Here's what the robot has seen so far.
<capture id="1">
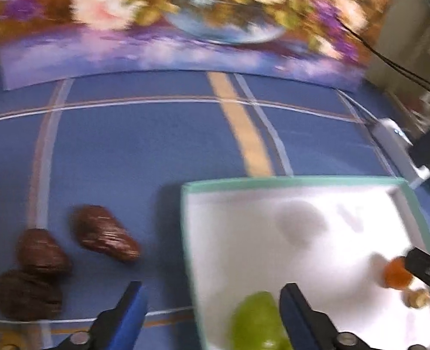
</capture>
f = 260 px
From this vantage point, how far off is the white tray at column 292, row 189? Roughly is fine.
10 in
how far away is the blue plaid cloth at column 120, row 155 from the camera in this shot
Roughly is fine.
9 in
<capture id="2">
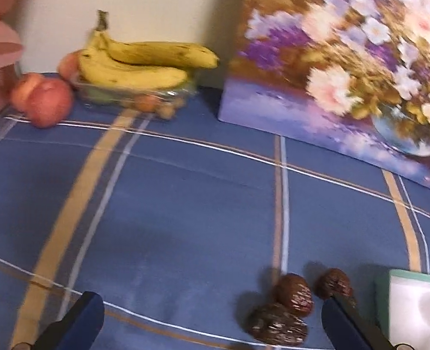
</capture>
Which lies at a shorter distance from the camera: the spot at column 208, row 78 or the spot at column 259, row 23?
the spot at column 259, row 23
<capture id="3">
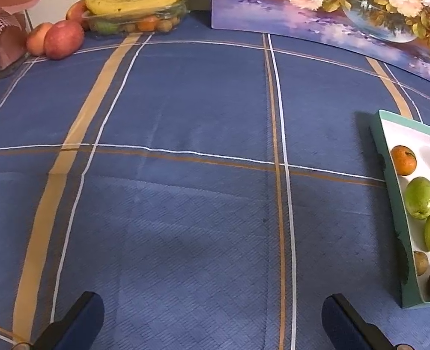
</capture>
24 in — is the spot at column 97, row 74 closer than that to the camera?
yes
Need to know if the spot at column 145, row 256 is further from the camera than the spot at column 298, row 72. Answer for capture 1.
no
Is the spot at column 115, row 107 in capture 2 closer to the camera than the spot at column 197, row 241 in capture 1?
no
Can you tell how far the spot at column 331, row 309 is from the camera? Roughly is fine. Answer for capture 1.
8 in
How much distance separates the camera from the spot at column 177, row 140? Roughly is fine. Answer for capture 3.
11 in
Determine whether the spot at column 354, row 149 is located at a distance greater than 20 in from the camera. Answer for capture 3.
no
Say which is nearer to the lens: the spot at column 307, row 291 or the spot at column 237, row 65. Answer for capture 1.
the spot at column 307, row 291
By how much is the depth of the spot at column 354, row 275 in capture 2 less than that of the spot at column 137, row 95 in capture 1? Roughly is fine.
2 in
